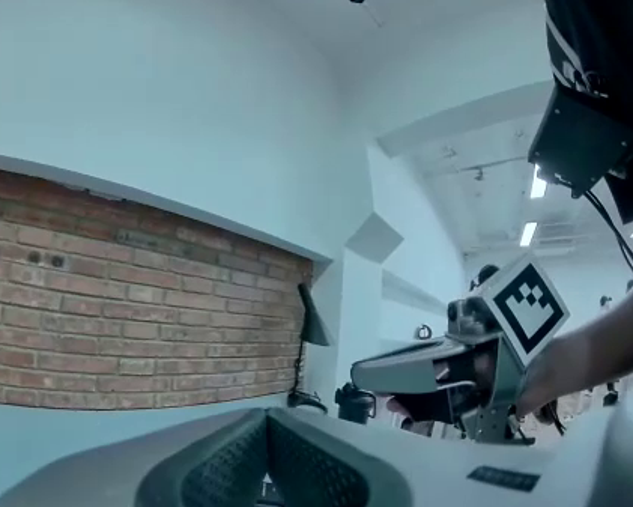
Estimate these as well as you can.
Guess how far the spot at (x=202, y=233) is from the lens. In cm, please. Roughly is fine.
77 centimetres
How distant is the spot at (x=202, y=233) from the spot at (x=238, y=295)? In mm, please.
280 millimetres
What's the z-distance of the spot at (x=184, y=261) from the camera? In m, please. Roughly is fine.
0.70 metres
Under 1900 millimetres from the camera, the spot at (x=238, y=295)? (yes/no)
Yes
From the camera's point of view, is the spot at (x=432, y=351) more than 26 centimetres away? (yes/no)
No
